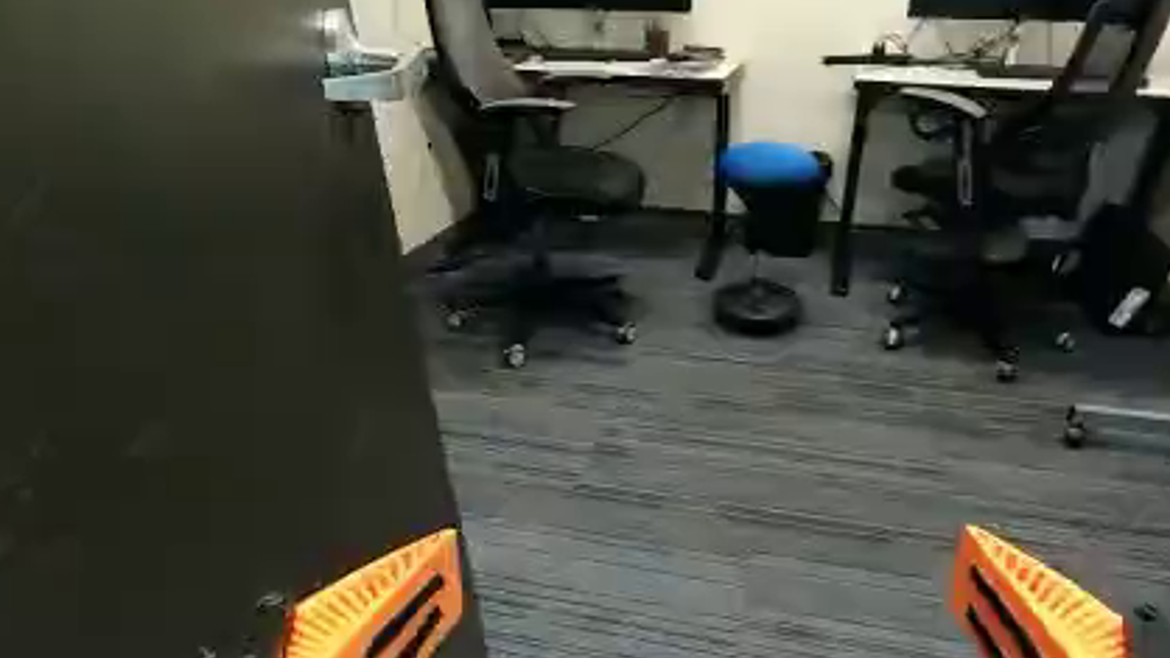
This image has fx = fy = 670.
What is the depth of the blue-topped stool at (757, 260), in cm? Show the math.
Actual size ≈ 60.6 cm
Edge pixels: (743, 330), (781, 144)
Size in pixels = sqrt((781 - 743)^2 + (330 - 144)^2) = 190 px
Distance from the camera = focal length * actual size / size in pixels = 670 * 60.6 / 190 = 213.7 cm
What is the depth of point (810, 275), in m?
2.786
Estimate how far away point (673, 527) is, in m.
1.541
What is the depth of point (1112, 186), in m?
2.703
